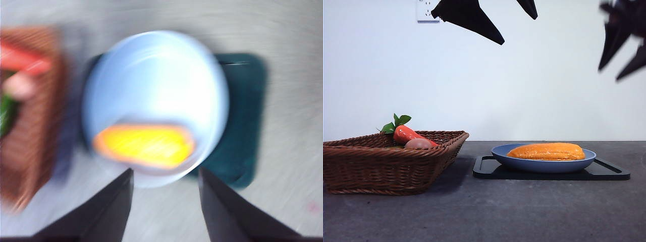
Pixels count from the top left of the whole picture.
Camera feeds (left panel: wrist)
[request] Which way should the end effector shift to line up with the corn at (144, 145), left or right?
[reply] Relative to my fingers, the corn at (144, 145) is on my left.
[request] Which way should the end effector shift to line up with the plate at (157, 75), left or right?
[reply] Relative to my fingers, the plate at (157, 75) is on my left.
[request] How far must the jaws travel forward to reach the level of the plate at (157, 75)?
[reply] Along the gripper's pointing direction, the plate at (157, 75) lies ahead of the fingertips by 21.2 centimetres.
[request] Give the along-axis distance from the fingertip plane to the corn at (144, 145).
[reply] In the gripper's forward direction, the gap from the tips to the corn at (144, 145) measures 13.7 centimetres.
